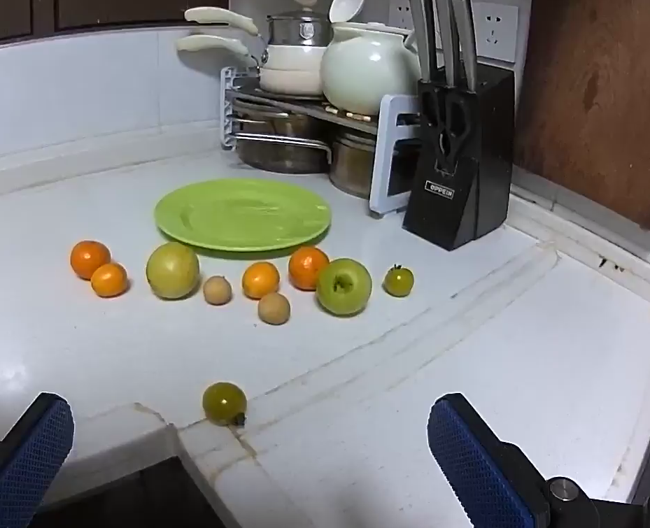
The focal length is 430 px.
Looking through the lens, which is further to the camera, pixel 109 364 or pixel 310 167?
pixel 310 167

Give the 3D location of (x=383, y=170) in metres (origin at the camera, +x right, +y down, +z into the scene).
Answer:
(0.079, -0.121, 0.552)

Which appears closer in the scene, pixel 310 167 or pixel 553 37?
pixel 553 37

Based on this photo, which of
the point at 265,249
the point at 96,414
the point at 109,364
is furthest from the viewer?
the point at 265,249

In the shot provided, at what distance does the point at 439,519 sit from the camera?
224 millimetres

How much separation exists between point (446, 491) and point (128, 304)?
31.0cm

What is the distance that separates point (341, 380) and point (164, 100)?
639 mm

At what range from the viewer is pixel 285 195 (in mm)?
604

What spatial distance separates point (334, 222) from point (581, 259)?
0.375 m

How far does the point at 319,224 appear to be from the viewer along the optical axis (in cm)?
52.3

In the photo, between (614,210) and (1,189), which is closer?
(614,210)

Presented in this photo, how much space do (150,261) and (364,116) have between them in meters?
0.361

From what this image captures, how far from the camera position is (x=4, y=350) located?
0.285m

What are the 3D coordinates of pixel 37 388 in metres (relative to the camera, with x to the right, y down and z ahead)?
(-0.212, 0.095, 0.262)

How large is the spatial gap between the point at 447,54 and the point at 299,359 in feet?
1.180

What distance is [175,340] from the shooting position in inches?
13.21

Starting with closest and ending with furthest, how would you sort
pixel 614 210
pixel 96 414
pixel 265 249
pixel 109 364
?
1. pixel 96 414
2. pixel 109 364
3. pixel 265 249
4. pixel 614 210

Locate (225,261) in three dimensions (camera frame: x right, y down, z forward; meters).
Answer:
(-0.106, -0.002, 0.454)

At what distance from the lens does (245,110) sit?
68.9 cm

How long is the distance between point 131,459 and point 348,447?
5.72 inches

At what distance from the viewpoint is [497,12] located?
547 millimetres

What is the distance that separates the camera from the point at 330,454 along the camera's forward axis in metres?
0.261

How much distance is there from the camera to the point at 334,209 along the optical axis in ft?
2.017
